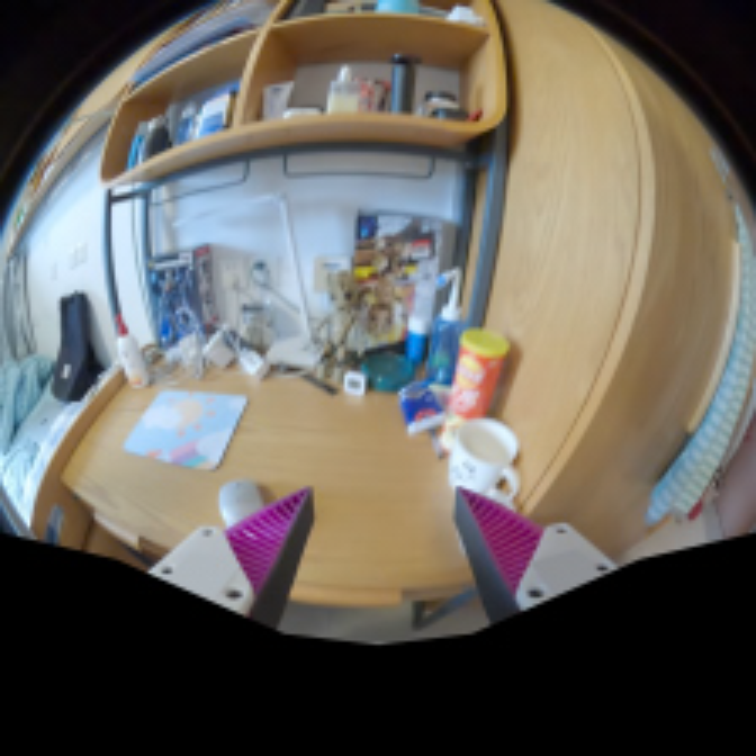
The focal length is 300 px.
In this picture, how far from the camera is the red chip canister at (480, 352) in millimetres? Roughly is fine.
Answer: 385 mm.
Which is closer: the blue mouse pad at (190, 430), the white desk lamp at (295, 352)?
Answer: The blue mouse pad.
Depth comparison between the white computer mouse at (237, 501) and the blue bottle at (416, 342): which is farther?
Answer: The blue bottle.
